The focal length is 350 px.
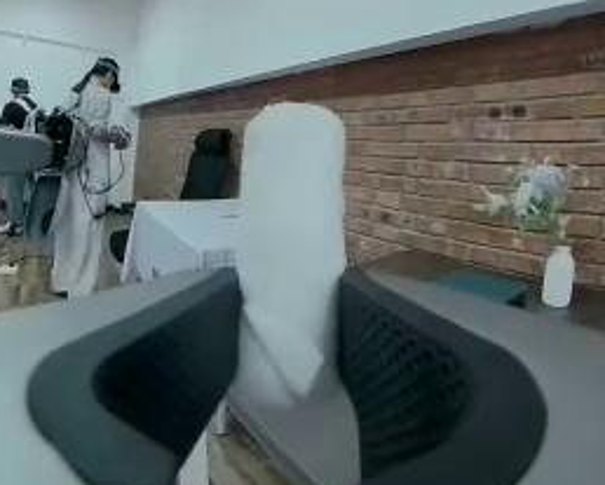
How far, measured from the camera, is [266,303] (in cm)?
11.1

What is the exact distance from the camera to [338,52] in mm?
1099

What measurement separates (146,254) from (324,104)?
965 millimetres

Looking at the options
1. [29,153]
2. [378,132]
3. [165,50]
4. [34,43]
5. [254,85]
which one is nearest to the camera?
[29,153]

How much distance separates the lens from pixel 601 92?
2.102ft

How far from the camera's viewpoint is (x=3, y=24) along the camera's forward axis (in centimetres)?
278.2

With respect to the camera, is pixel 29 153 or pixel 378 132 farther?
pixel 378 132

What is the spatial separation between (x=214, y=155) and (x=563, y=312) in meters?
1.814

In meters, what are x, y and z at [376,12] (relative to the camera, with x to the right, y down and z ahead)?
(0.249, -0.706, 0.942)

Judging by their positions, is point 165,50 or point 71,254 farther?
point 165,50

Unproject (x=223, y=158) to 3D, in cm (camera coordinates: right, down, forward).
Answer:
(-44.9, -46.1, 196.0)

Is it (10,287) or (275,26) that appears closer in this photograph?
(275,26)

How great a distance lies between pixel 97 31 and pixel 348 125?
3.962 metres

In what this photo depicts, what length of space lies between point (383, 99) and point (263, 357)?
119.3 centimetres

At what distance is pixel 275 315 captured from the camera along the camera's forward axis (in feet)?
0.363

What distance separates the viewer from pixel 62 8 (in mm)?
3064

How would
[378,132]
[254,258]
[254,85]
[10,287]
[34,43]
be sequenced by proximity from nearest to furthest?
[254,258] → [378,132] → [254,85] → [10,287] → [34,43]

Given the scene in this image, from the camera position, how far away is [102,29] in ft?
11.160

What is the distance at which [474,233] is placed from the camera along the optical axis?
975 millimetres

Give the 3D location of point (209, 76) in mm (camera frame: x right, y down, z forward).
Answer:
(-581, -988, 1957)

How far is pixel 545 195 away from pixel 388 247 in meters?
0.624

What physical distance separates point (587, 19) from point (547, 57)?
139mm

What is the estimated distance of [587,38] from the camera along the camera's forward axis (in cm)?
62.2
